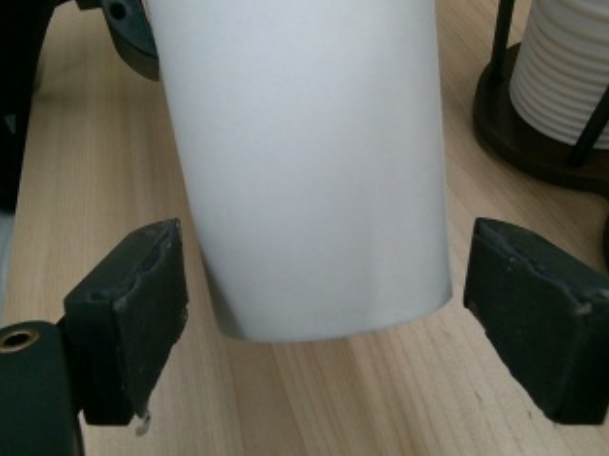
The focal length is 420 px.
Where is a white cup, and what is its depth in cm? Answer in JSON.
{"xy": [299, 70], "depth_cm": 8.8}
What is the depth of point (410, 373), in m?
0.168
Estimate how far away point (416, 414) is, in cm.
16.0
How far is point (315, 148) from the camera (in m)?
0.091
